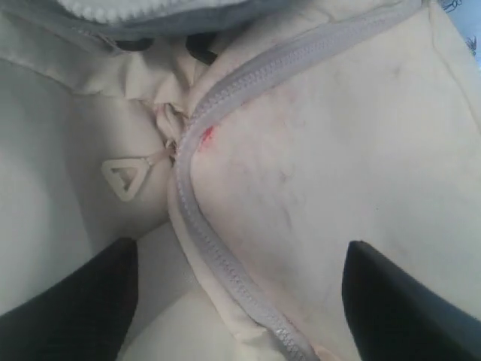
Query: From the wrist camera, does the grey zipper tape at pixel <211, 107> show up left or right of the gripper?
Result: left
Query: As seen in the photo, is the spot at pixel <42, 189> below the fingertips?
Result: no
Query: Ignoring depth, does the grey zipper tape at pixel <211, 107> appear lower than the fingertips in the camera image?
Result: no
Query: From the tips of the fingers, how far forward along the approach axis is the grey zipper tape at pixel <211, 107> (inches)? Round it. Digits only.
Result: 3
